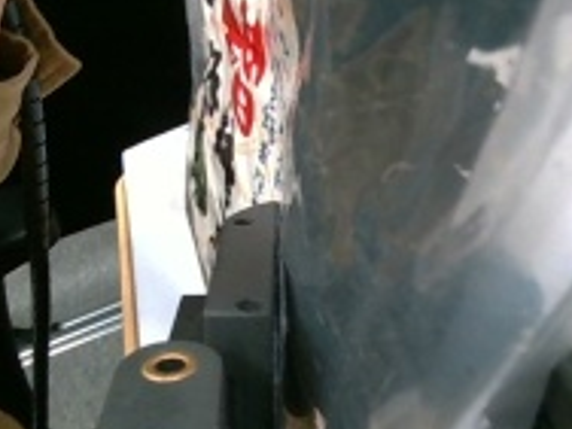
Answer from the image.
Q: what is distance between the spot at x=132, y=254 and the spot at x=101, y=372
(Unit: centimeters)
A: 100.5 cm
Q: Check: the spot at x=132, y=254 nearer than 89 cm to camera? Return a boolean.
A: true
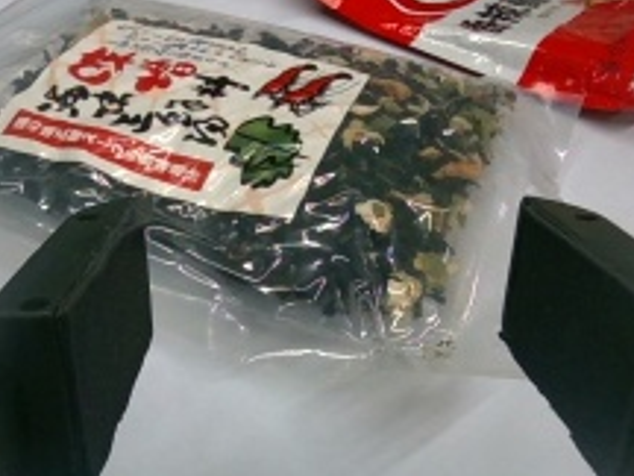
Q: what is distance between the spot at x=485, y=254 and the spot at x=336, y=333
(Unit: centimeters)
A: 6.8 cm
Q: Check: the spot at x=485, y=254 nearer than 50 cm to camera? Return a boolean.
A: true
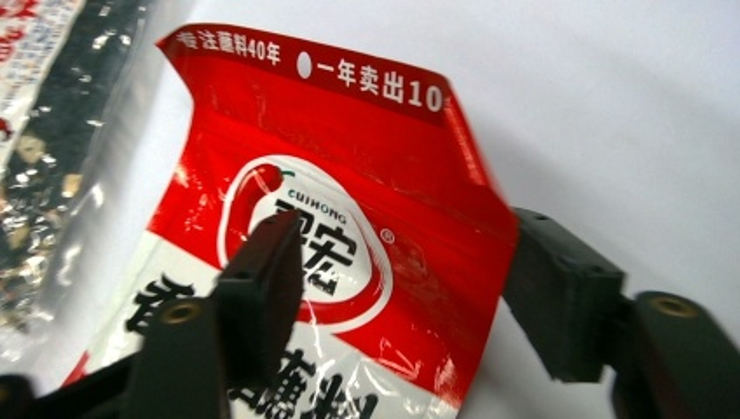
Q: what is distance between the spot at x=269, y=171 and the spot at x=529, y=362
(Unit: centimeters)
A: 12.3 cm
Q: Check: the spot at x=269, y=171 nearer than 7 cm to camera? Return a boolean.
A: false
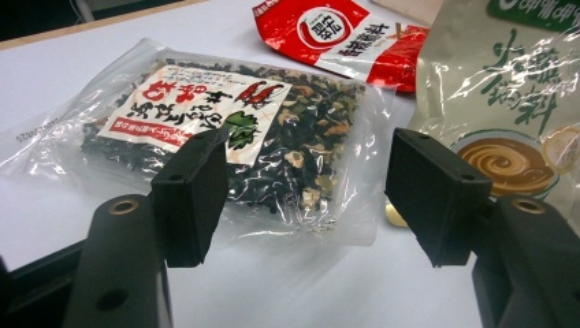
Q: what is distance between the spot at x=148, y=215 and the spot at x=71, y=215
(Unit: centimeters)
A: 15.5 cm
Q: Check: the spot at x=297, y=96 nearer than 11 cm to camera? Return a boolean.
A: false
